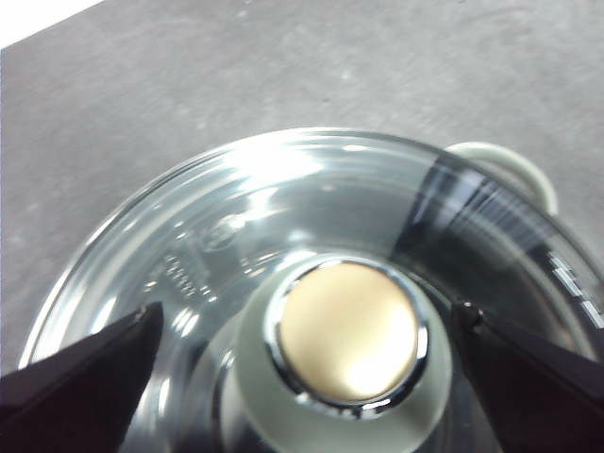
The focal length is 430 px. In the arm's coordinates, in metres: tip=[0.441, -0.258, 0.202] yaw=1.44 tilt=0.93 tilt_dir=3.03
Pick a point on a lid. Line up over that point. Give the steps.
Lid: at (265, 203)
Where the gripper would land: (308, 313)
Error right in the image: about -0.024 m
Error up in the image: about 0.085 m
Image right, in the arm's axes = (cos(yaw), sin(yaw)) = (cos(1.44), sin(1.44)) = (0.130, 0.991)
Image up, in the arm's axes = (-sin(yaw), cos(yaw)) = (-0.991, 0.130)
Move = error right * image right + error up * image up = -0.024 * (0.130, 0.991) + 0.085 * (-0.991, 0.130) = (-0.087, -0.013) m
Goal = tip + move = (0.441, -0.258) + (-0.087, -0.013) = (0.354, -0.271) m
Distance to move = sqrt((-0.087)^2 + (-0.013)^2) = 0.088 m
Lined up to begin with (within 0.02 m)? 0.088 >= 0.02, so no
